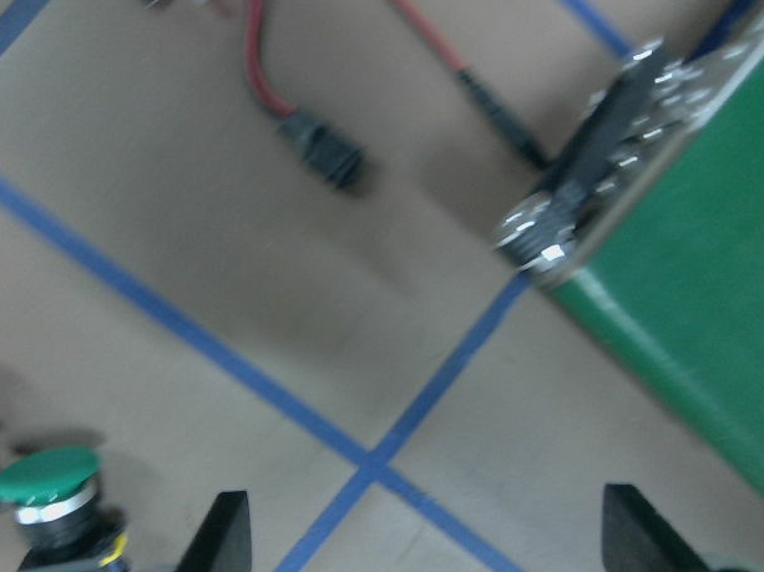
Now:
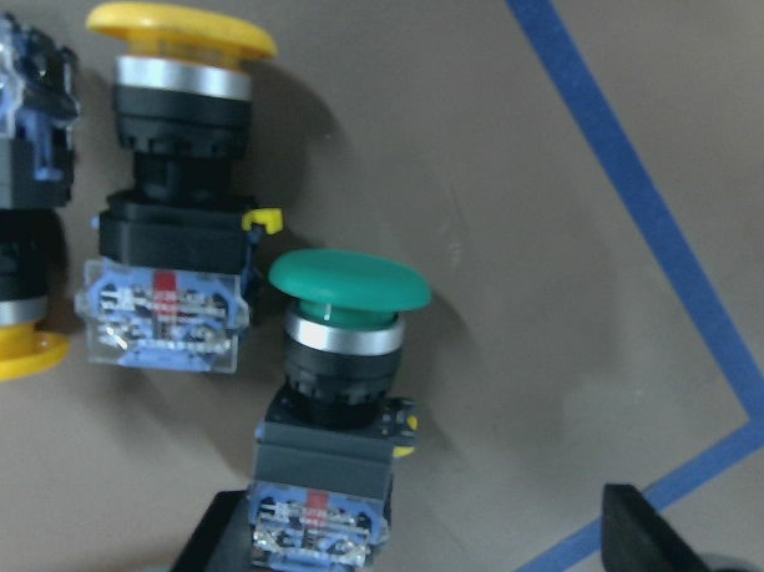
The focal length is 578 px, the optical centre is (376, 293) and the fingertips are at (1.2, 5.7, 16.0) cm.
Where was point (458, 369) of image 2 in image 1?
[153, 492]
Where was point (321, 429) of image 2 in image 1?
[55, 564]
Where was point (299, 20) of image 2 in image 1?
out of view
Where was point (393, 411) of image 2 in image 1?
[106, 535]
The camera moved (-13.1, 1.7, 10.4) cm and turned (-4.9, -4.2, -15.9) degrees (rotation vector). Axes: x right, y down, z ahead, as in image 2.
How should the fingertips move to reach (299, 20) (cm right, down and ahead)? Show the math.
Match in image 1: out of view, so can't triangulate
Depth ≈ 14.6 cm
Right of the camera = (x - centre x) * depth / focal length = (299 - 376) * 14.6 / 578 = -1.9 cm
Down from the camera = (y - centre y) * depth / focal length = (20 - 293) * 14.6 / 578 = -6.9 cm
Offset = (right, down, depth) - fingertips = (-1.9, -6.9, 14.6) - (1.2, 5.7, 16.0) = (-3.1, -12.6, -1.4) cm
Between the fingers? no
